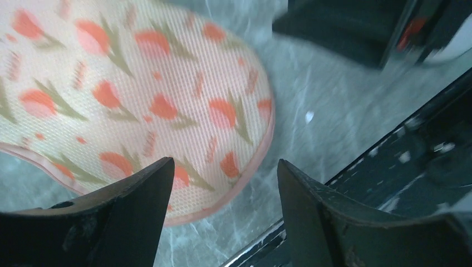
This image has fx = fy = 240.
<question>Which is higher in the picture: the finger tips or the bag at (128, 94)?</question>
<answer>the bag at (128, 94)</answer>
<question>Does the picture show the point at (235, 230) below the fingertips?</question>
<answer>yes</answer>
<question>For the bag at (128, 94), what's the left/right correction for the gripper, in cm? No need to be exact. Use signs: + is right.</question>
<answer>-8</answer>
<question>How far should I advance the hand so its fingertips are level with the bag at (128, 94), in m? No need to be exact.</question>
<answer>0.06</answer>
